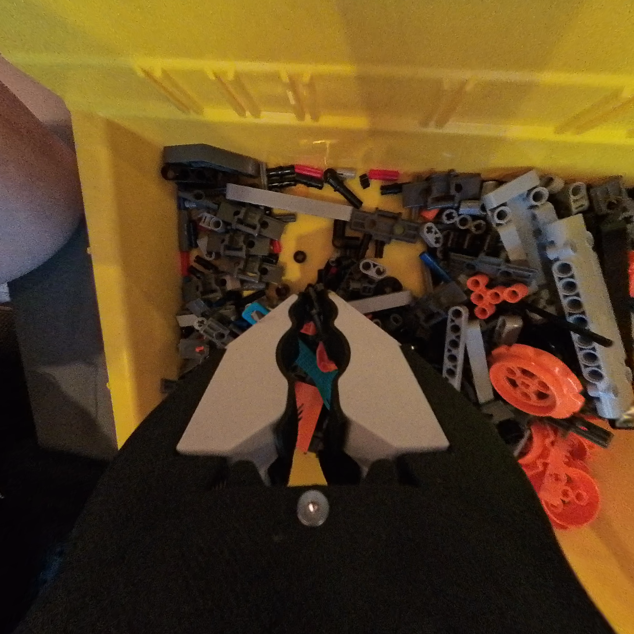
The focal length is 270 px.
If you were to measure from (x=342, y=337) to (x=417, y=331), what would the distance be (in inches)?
2.92

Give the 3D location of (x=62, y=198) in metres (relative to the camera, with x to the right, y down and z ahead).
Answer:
(-0.138, -0.064, 0.149)

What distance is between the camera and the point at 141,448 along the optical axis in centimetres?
6.4

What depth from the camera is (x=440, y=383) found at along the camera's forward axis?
81mm

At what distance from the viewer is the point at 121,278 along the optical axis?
0.444ft

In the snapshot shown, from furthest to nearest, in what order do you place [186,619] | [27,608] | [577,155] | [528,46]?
[27,608] → [577,155] → [528,46] → [186,619]

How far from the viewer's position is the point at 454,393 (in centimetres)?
7.7

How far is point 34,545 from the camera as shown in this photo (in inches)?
9.54

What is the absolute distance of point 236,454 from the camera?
63mm

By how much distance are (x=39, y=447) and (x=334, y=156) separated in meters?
0.334

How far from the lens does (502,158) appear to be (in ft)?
0.395

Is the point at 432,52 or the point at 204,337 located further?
the point at 204,337

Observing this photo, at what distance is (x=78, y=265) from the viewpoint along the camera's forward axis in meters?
0.190

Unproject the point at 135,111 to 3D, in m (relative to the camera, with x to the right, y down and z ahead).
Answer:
(-0.075, -0.085, 0.114)

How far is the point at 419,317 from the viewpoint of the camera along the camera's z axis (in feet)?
0.503

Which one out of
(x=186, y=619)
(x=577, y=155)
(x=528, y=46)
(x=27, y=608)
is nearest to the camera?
(x=186, y=619)

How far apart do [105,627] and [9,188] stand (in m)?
0.176

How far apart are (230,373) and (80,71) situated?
0.372ft

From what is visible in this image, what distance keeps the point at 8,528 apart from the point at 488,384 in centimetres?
40.0

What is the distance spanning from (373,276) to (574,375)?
100mm

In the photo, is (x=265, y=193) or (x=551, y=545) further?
(x=265, y=193)

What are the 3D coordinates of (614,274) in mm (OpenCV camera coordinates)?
(132, -18, 120)

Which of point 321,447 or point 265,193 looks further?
point 321,447
